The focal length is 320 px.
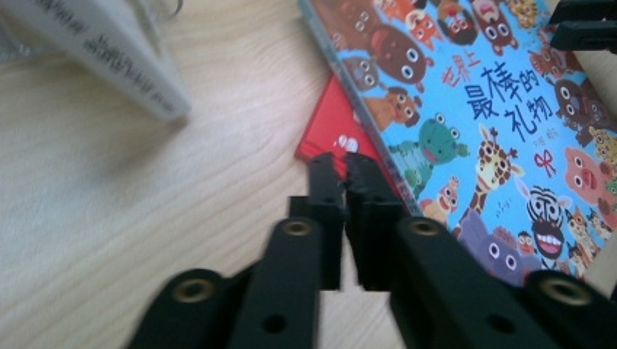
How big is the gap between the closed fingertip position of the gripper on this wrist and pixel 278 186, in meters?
0.070

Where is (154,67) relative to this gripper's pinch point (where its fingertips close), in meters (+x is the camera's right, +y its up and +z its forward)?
(-0.065, 0.041, 0.002)

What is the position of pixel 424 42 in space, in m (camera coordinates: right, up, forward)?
(0.082, 0.094, 0.224)

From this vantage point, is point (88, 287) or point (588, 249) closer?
point (88, 287)

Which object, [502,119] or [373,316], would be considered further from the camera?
[502,119]

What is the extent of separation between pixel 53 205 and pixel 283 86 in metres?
0.130

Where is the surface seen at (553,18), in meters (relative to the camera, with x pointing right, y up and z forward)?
(0.227, 0.145, 0.290)

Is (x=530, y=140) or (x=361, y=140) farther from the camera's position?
(x=530, y=140)

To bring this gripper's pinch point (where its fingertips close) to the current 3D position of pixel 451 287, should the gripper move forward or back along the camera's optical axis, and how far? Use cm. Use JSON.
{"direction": "back", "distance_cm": 5.8}

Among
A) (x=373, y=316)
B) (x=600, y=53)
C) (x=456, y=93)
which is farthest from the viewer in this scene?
(x=600, y=53)

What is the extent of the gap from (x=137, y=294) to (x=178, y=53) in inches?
4.93

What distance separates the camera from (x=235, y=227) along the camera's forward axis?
0.162m

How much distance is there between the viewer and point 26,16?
0.071 metres

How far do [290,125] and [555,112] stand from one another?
237 millimetres

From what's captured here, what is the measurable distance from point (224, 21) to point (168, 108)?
7.9 cm

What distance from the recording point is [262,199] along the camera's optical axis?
17.1 centimetres

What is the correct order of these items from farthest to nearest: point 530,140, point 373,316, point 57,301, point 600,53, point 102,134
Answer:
point 600,53, point 530,140, point 373,316, point 102,134, point 57,301

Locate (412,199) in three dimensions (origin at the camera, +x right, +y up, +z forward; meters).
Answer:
(0.061, -0.015, 0.185)

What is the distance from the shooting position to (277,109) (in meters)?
0.188

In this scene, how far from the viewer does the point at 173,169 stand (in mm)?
157

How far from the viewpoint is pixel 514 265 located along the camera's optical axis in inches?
7.97

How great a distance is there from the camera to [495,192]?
0.213 metres

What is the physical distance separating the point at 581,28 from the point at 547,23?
0.158 feet

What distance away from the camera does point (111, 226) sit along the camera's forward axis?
0.141 meters

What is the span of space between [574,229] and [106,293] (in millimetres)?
305

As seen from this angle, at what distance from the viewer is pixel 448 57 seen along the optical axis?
0.757 feet

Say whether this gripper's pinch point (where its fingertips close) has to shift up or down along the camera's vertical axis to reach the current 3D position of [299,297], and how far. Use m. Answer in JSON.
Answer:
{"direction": "down", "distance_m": 0.019}
